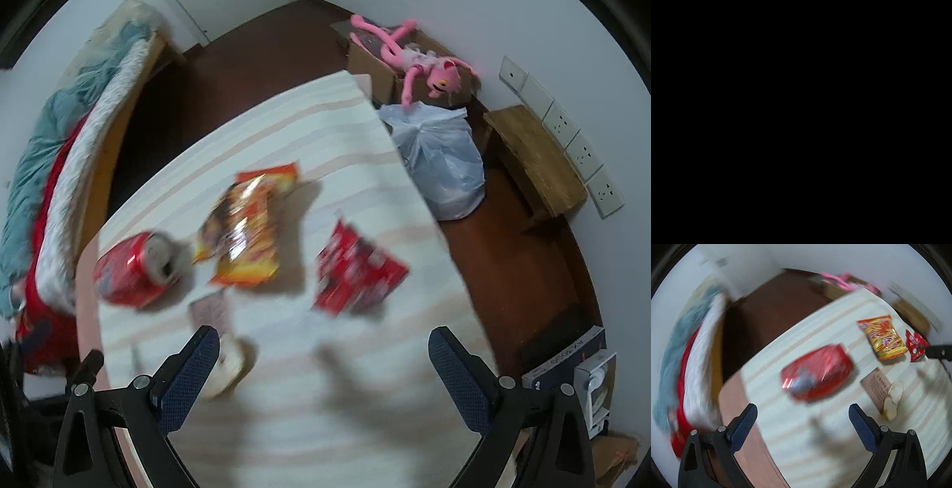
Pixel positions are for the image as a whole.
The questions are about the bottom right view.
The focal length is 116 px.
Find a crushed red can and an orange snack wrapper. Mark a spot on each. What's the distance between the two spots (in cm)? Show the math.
Crushed red can: pixel (817, 373), depth ~ 16.9 cm
Orange snack wrapper: pixel (883, 335), depth ~ 17.3 cm
Difference across the image ~ 15.1 cm
Depth difference = 17.3 - 16.9 = 0.4 cm
Total distance = sqrt(difference across the image**2 + depth difference**2) = sqrt(15.1**2 + 0.4**2) = 15.1 cm
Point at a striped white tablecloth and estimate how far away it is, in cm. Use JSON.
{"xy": [820, 432], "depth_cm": 18.7}
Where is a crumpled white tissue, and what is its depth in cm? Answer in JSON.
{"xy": [893, 396], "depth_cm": 15.0}
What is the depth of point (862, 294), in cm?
26.4
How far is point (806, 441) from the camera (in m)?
0.19
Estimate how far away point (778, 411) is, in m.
0.23
